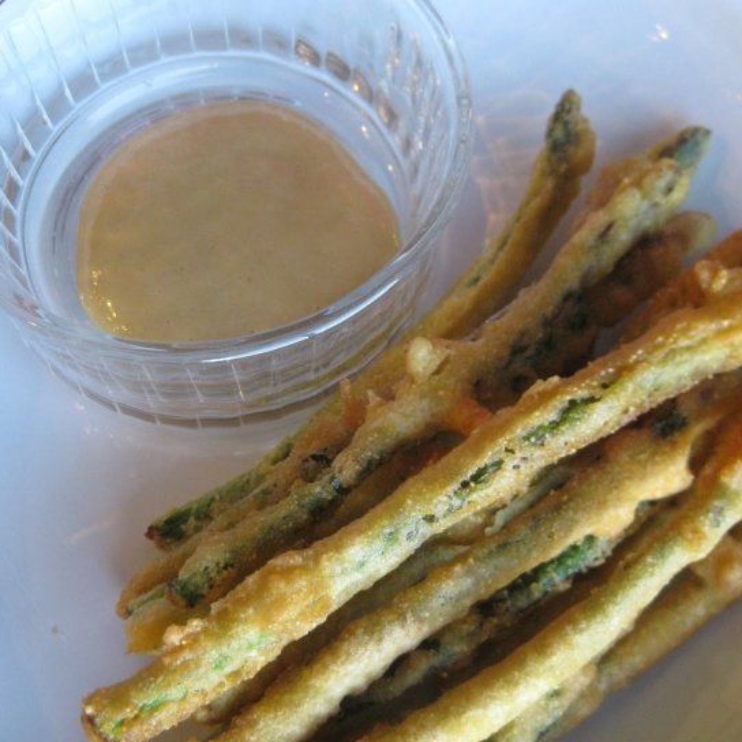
The dipping sauce near 228,225 is approximately 5.3 centimetres in width.
The z-distance from the camera to the dipping sauce near 228,225 is 27.9 centimetres.
